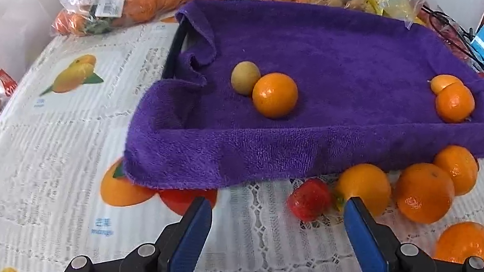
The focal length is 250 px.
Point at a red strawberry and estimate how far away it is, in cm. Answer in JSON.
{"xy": [310, 199], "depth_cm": 12.9}
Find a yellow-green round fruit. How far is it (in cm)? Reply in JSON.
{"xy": [245, 78], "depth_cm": 18.1}
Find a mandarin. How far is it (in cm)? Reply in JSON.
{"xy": [455, 102], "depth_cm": 19.0}
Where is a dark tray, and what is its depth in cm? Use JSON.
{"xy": [174, 51], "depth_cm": 18.4}
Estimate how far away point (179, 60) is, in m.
0.180
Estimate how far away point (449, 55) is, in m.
0.259
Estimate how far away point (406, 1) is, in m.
0.260
